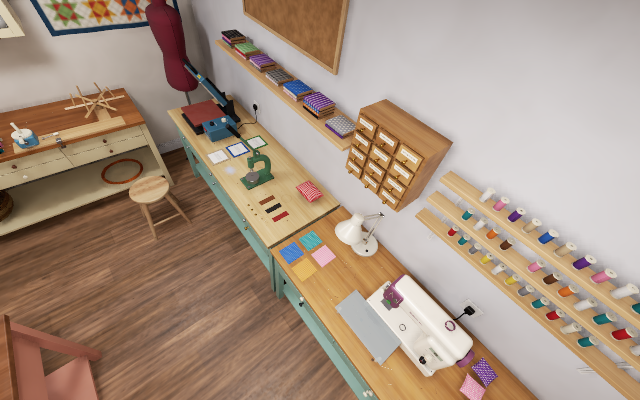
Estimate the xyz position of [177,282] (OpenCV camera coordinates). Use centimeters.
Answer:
(-115.6, 66.9, 210.0)

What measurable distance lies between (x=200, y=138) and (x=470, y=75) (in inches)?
73.31

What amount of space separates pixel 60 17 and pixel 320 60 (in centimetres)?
200.9

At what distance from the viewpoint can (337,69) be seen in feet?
4.095

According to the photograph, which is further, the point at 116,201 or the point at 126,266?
the point at 116,201

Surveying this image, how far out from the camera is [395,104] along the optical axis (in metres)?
1.090

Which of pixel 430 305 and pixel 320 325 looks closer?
pixel 430 305

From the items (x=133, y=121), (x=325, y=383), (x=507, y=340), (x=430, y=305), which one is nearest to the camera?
(x=430, y=305)

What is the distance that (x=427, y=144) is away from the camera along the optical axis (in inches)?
36.86

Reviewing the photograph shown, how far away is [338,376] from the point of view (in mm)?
1820

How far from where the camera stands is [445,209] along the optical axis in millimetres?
1049

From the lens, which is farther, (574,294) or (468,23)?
(574,294)

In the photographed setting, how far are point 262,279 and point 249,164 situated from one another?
1046mm

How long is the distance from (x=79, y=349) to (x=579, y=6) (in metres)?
2.609

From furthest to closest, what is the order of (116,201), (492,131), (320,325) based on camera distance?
(116,201)
(320,325)
(492,131)

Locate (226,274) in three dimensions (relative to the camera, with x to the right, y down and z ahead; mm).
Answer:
(-789, 629, 2185)

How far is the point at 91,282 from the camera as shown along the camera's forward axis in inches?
79.81

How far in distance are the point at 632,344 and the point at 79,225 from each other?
3463 mm

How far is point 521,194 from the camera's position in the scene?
0.862m

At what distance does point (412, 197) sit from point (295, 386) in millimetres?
1532

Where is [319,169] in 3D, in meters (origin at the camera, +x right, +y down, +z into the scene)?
(-0.003, -0.212, 1.802)

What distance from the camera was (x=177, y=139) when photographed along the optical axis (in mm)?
2998

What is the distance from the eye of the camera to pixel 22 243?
215.8cm
